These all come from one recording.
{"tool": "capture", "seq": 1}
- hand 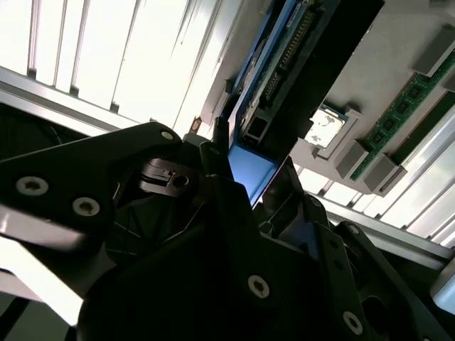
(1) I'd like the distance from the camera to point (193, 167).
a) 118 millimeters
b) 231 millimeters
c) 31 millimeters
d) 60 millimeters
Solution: a) 118 millimeters
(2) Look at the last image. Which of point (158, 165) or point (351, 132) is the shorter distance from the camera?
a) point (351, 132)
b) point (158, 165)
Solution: b) point (158, 165)
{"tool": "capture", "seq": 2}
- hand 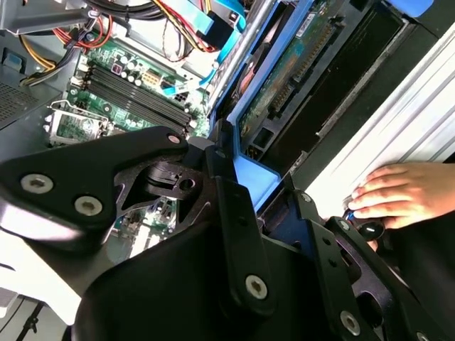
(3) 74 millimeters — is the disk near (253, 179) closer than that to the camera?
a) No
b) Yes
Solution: a) No
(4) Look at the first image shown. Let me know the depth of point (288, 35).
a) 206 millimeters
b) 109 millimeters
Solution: b) 109 millimeters
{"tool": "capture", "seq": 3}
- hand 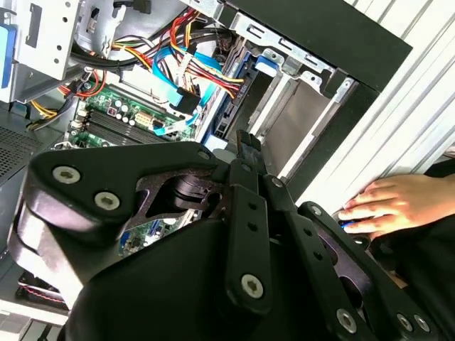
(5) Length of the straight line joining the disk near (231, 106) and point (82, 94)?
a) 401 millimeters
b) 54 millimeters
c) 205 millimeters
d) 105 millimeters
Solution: c) 205 millimeters
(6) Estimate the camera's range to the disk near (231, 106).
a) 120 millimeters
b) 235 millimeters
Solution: b) 235 millimeters
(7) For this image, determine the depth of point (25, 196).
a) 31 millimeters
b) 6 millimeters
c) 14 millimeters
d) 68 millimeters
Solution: d) 68 millimeters
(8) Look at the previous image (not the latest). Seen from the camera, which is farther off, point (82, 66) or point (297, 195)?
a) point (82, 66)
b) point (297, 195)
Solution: a) point (82, 66)
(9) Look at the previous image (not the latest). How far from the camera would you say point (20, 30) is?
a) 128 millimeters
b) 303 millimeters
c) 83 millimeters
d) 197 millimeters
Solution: d) 197 millimeters
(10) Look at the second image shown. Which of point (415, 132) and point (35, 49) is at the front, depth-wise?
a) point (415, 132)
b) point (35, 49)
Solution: b) point (35, 49)
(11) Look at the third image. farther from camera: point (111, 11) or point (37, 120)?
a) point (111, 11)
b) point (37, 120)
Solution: b) point (37, 120)
